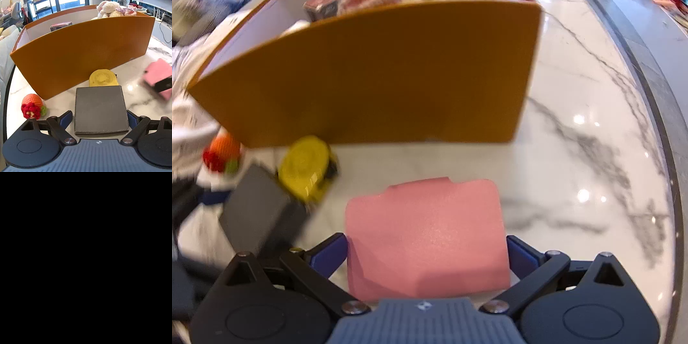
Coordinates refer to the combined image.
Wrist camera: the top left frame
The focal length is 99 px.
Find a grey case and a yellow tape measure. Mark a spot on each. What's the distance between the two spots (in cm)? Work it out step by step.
Grey case: at (100, 107), depth ≈ 12.2 cm
Yellow tape measure: at (102, 79), depth ≈ 17.1 cm
Difference across the image ≈ 4.0 cm
Depth difference = 17.1 − 12.2 = 4.9 cm
Total distance = √(difference across the image² + depth difference²) = √(4.0² + 4.9²) = 6.3 cm
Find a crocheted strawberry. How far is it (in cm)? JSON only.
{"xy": [32, 105], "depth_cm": 12.2}
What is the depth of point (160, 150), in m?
0.043
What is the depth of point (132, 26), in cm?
14.7
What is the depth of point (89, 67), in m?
0.172
